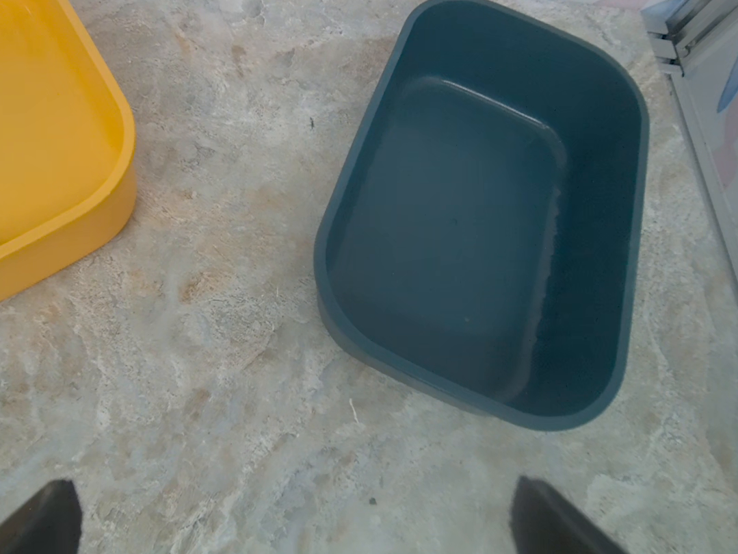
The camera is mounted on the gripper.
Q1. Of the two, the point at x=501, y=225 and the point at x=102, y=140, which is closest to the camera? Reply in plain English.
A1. The point at x=102, y=140 is closest.

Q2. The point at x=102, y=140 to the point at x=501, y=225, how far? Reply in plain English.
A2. My estimate is 27.9 cm.

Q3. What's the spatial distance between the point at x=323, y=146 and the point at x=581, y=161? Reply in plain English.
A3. Somewhere around 18.9 cm.

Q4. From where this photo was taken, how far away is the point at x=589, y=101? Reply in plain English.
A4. The depth is 34.6 cm.

